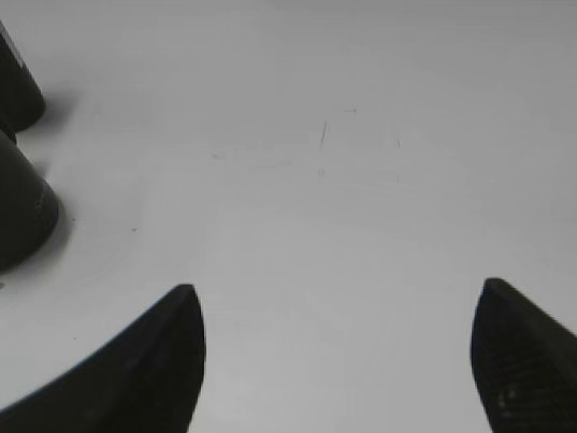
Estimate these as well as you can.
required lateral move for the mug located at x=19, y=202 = left
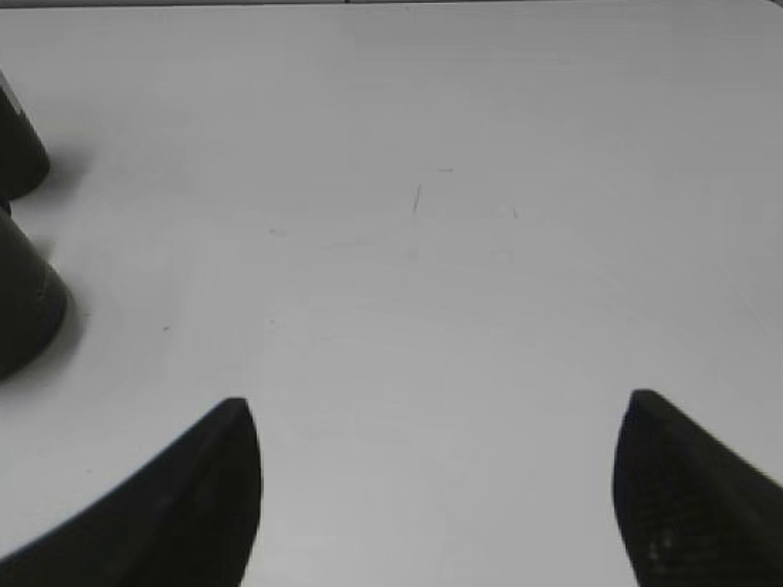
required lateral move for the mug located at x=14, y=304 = left
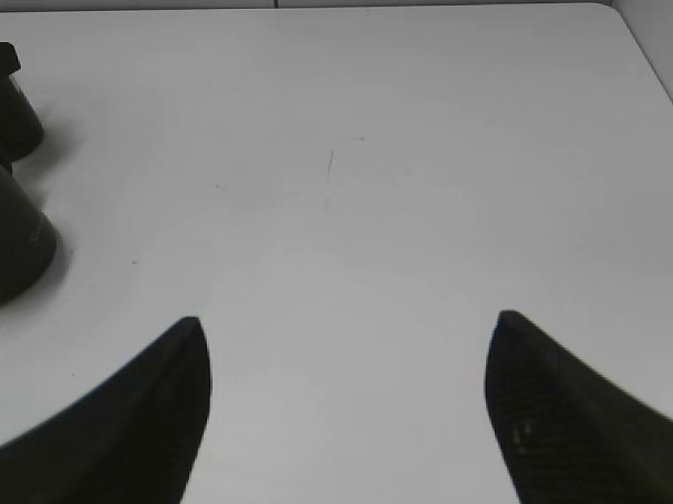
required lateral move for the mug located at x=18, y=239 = left
